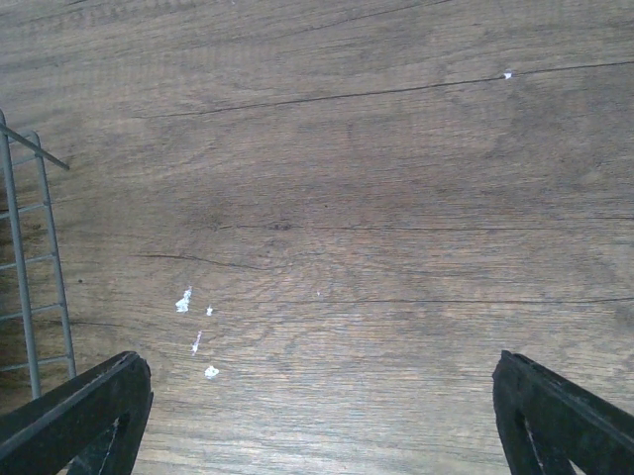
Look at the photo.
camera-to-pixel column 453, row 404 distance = 208 mm.
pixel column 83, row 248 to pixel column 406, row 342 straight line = 210 mm.
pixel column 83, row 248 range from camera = 248 mm.
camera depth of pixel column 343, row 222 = 222 mm.
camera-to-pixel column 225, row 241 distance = 233 mm.
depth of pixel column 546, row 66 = 207 mm.
